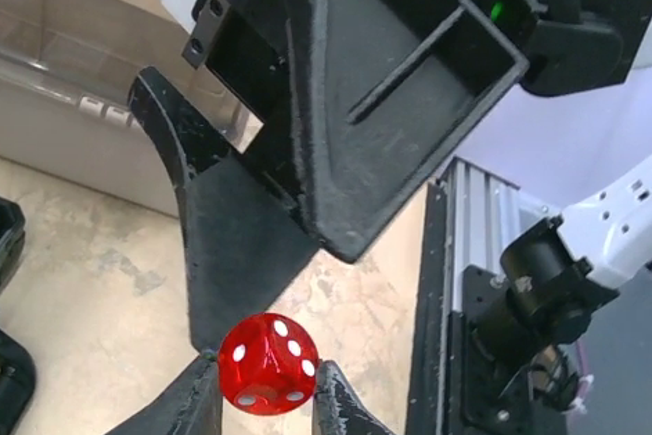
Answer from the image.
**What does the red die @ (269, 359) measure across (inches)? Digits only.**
0.9

